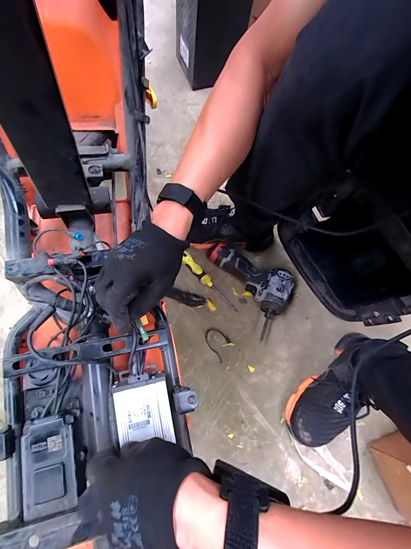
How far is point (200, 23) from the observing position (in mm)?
659

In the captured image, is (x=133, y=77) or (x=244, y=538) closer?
(x=244, y=538)

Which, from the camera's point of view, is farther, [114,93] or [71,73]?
[114,93]

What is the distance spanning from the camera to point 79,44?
34.3 cm

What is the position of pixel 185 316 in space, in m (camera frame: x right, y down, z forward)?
(-0.051, 0.100, 0.567)

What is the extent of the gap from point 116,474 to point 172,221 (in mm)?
256

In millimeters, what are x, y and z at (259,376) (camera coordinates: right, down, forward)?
(114, 226, 542)

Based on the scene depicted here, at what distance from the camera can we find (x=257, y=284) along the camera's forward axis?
578 mm

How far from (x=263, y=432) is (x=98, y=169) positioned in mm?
580

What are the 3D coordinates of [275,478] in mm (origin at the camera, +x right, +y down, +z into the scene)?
(133, 404, 482)

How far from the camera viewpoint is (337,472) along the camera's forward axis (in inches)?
19.43

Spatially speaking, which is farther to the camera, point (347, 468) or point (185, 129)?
point (185, 129)

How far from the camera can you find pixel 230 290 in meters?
0.60

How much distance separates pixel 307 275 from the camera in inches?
24.77

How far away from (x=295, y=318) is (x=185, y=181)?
44.9cm

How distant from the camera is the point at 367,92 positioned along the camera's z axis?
198 mm

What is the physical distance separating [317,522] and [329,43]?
0.35m

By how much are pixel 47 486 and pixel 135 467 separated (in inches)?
5.37

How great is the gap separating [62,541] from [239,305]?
1.562ft

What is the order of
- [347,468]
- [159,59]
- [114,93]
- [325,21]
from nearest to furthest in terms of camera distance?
1. [325,21]
2. [114,93]
3. [347,468]
4. [159,59]

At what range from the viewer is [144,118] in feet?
1.11

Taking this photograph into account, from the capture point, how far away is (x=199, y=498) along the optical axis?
0.578ft

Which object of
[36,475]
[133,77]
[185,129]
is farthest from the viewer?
[185,129]
